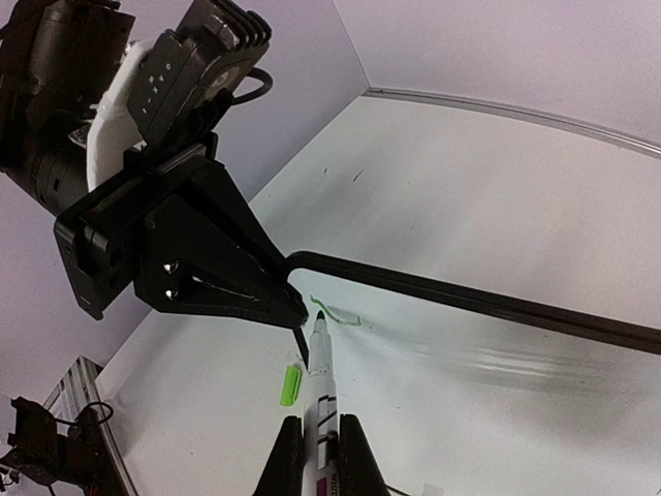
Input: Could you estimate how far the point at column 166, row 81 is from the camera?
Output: 3.8 inches, roughly.
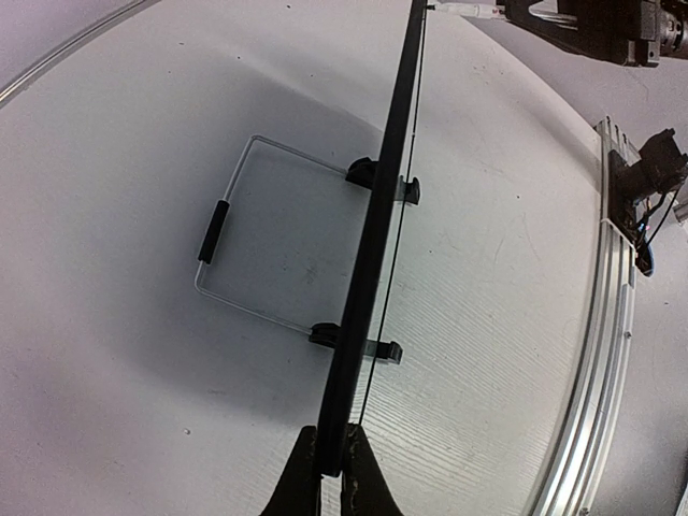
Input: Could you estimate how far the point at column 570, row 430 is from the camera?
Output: 12.4 inches, roughly.
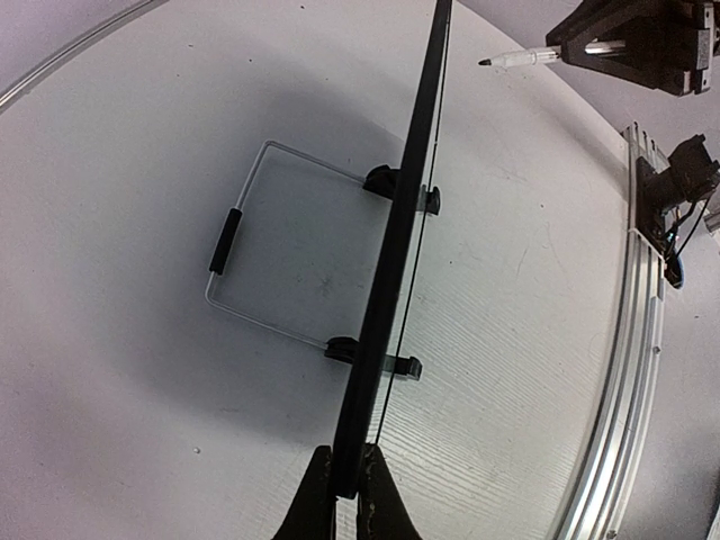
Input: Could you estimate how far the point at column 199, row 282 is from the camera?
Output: 10.8 inches, roughly.
